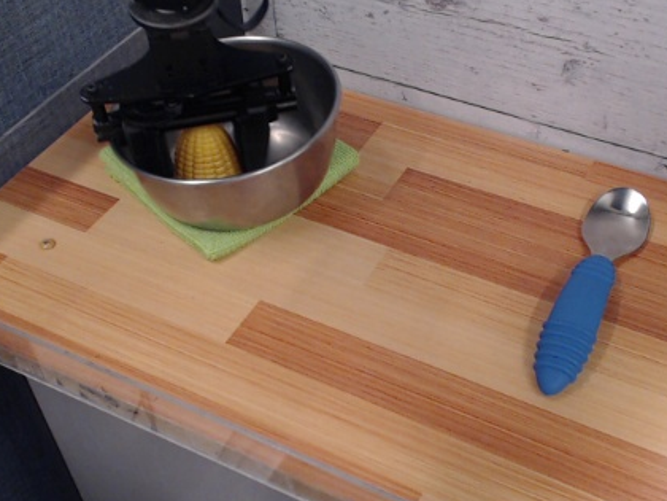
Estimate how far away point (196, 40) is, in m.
0.440
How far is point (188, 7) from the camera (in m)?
0.423
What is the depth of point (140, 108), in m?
0.480
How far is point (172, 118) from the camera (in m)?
0.479
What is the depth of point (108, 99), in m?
0.458
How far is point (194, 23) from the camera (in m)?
0.425
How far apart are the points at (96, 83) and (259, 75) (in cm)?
7.8
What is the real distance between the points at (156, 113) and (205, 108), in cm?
2.4
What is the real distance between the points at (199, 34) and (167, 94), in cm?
3.7
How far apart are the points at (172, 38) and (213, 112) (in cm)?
5.4
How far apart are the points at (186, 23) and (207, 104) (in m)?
0.065
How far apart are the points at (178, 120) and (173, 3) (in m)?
0.073
